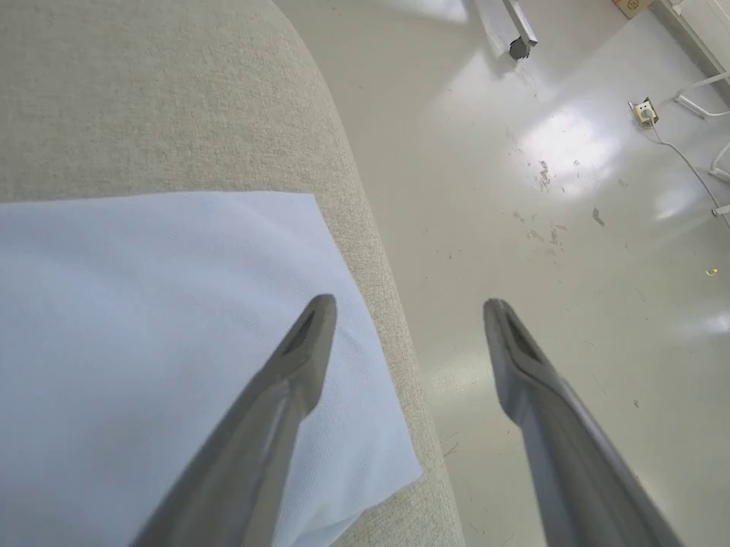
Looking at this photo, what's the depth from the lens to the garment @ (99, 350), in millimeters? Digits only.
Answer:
140
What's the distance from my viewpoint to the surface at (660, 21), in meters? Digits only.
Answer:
1.952
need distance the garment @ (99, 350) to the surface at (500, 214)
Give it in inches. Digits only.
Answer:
32.1
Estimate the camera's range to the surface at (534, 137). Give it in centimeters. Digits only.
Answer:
99.6
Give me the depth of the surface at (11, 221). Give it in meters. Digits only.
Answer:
0.139
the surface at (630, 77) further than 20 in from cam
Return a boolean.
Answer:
True
